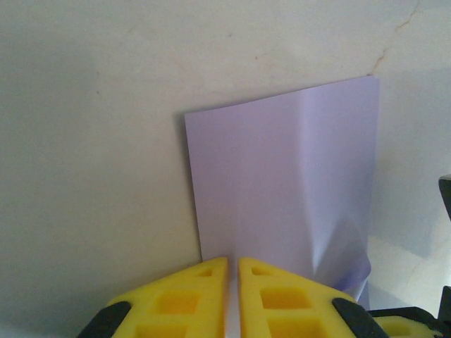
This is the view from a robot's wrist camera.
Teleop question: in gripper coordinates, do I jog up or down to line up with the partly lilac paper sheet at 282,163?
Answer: Up.
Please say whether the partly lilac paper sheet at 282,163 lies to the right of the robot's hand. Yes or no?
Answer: Yes.
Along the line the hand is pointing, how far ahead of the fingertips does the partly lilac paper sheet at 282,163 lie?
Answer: 2.0 centimeters.
